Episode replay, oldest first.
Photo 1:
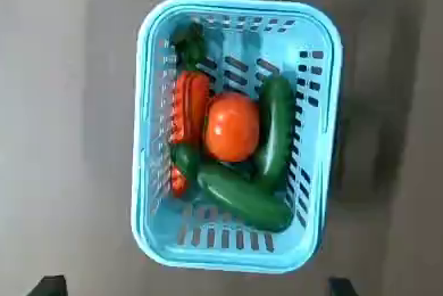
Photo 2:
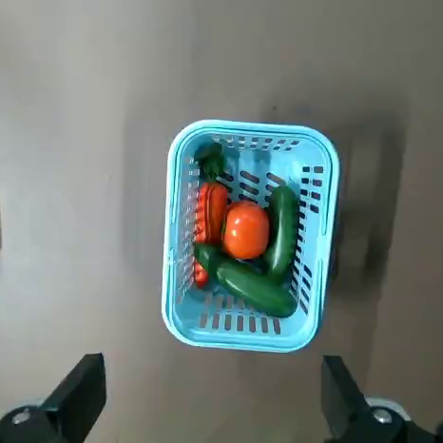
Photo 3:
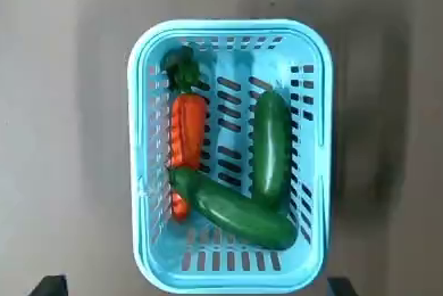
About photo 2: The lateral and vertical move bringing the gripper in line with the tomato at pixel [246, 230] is 22 mm right and 12 mm up.
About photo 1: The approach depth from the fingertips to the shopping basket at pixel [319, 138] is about 290 mm.
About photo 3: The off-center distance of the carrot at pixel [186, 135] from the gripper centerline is 39 mm left.
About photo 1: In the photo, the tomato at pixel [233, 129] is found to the right of the gripper.
